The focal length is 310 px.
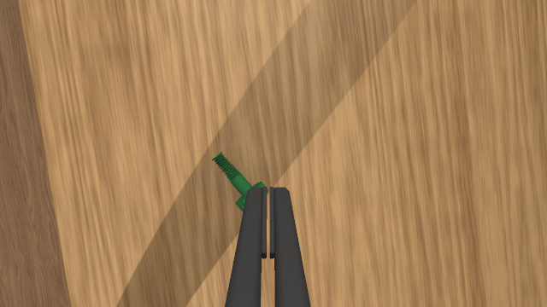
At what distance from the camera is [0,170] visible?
1.268m

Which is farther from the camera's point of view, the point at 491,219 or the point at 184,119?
the point at 491,219

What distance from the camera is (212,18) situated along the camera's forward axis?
17.48 inches

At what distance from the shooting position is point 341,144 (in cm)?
47.4

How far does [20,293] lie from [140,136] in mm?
1366

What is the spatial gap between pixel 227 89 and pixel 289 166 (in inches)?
5.74

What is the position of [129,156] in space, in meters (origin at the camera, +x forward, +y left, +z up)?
(0.439, 0.204, -0.004)

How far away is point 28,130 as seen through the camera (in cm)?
127.4

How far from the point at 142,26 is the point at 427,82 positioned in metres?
0.432

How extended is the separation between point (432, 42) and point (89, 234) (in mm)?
584

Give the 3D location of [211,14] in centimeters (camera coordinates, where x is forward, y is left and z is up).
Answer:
(44.4, 8.8, 19.8)

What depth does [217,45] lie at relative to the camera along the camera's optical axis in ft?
1.465

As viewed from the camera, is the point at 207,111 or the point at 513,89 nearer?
the point at 207,111

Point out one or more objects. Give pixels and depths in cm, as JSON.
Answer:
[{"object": "bolt", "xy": [236, 179], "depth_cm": 42.4}]

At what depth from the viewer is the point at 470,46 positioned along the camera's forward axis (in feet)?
1.609

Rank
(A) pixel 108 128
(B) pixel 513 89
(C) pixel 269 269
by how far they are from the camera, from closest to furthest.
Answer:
(A) pixel 108 128, (C) pixel 269 269, (B) pixel 513 89

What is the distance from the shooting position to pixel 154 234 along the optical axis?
448 millimetres

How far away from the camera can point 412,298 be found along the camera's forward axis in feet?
1.634
